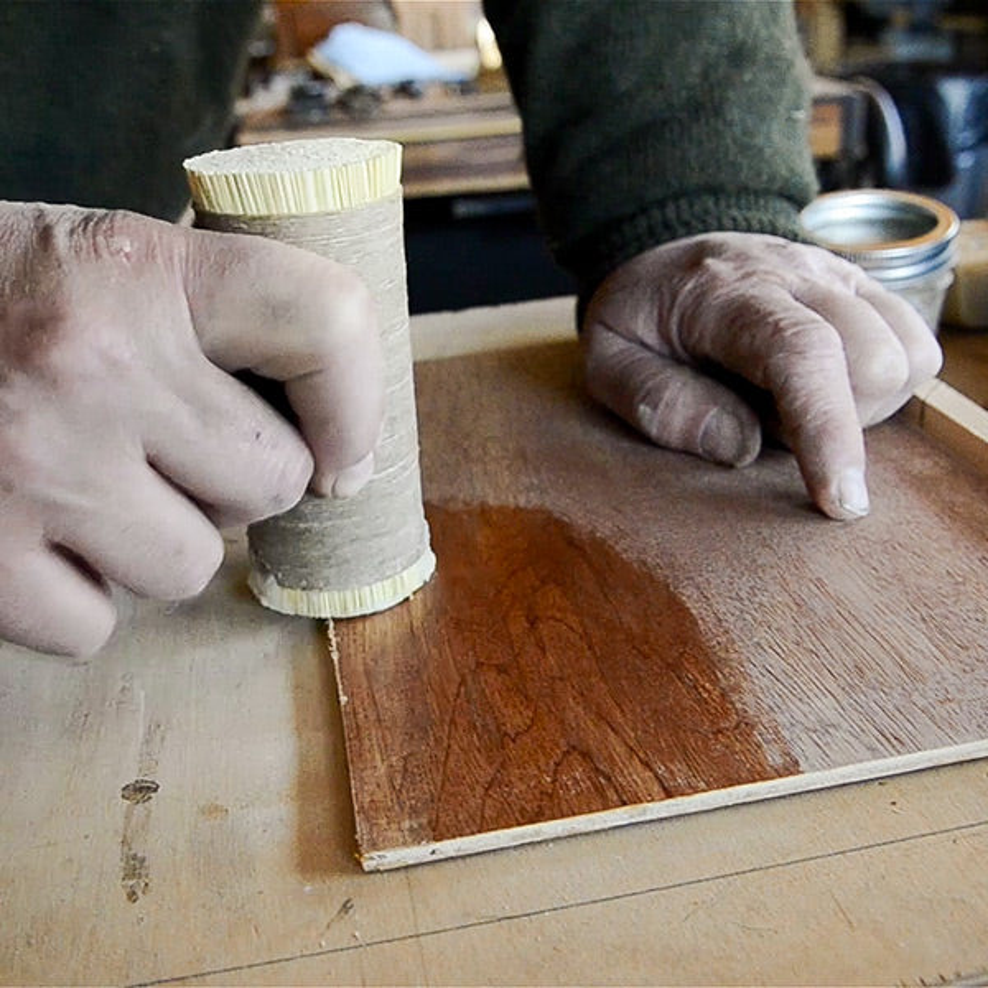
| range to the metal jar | 688 mm |
